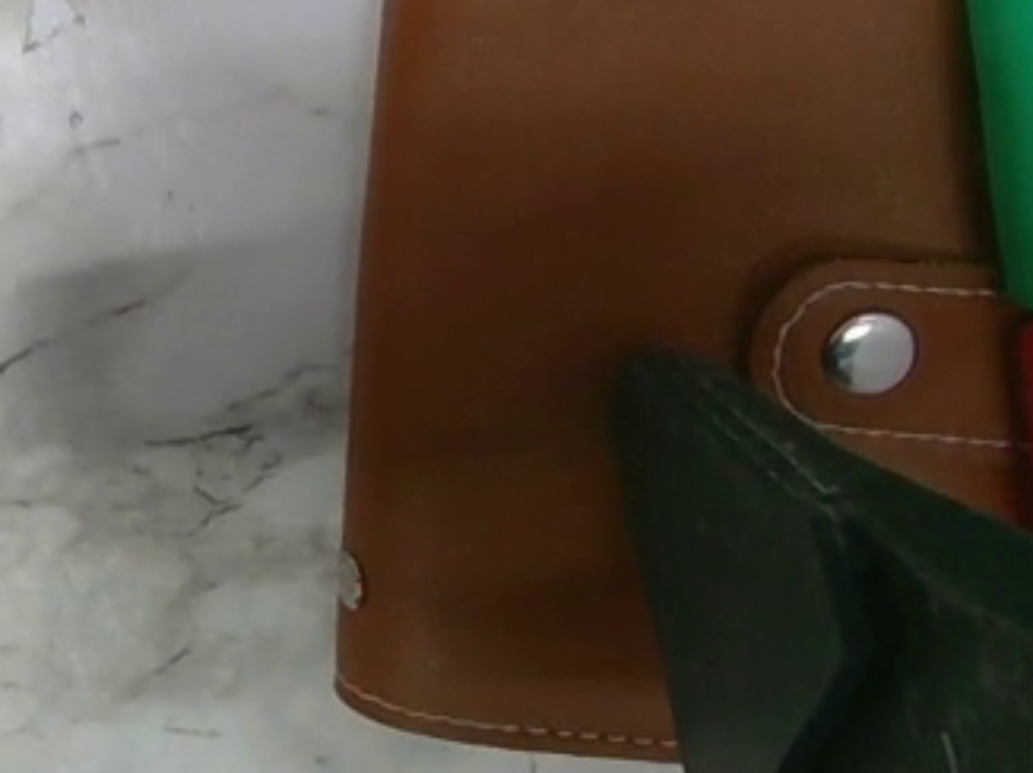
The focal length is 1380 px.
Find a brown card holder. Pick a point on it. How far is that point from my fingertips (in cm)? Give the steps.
Where the fingertips would meet: pixel (267, 382), depth ≈ 14.9 cm
Brown card holder: pixel (679, 147), depth ≈ 14.7 cm
Forward = object depth - fingertip depth = 14.7 - 14.9 = -0.2 cm
Right of the fingertips ≈ 4.4 cm
Down from the fingertips ≈ -2.5 cm
Straight-line distance = √(forward² + right² + down²) = √((-0.2)² + 4.4² + (-2.5)²) = 5.1 cm
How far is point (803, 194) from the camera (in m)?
0.146
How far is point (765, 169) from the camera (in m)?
0.146
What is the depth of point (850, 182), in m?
0.145
